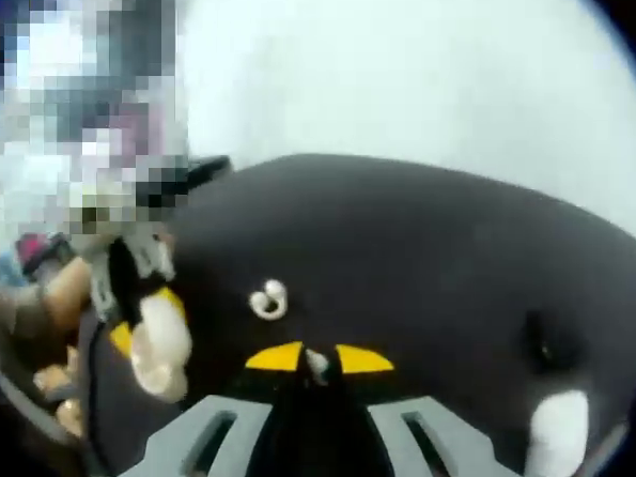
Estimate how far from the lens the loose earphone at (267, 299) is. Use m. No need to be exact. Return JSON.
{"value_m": 0.16}

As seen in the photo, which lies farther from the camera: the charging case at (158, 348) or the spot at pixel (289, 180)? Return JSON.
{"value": "spot at pixel (289, 180)"}

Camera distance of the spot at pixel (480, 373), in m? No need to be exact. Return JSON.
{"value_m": 0.09}

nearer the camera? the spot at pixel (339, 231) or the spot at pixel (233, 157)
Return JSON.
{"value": "spot at pixel (339, 231)"}

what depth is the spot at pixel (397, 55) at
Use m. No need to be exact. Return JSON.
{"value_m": 0.35}

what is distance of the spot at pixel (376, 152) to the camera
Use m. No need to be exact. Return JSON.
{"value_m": 0.55}

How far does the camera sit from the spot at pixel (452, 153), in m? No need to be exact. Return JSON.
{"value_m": 0.39}

